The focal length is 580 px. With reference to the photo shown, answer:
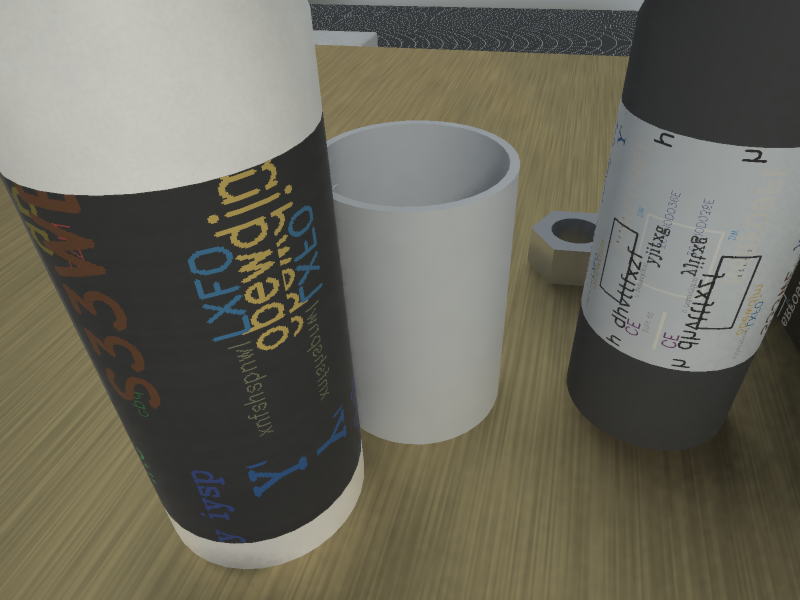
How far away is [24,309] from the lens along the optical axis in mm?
291

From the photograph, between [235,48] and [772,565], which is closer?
[235,48]

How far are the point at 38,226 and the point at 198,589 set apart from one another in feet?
0.396

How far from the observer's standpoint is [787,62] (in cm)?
12.9

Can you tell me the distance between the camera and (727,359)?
0.602ft

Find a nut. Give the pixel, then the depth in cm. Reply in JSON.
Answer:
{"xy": [559, 253], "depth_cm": 28.1}

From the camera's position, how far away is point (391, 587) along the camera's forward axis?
6.87 inches

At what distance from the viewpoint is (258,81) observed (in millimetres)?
103

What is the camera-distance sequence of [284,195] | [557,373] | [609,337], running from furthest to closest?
[557,373] > [609,337] > [284,195]

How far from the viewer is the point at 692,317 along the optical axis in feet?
0.569

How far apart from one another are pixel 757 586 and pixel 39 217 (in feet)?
0.686

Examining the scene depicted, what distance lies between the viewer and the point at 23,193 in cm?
10.7

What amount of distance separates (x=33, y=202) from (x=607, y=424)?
0.626 ft

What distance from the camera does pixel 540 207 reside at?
1.162ft

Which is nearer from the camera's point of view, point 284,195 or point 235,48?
point 235,48

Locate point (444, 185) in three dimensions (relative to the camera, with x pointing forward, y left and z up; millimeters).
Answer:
(219, -17, 43)

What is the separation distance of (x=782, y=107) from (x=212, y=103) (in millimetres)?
126

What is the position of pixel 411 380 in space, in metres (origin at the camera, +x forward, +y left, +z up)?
(0.196, -0.004, -0.027)
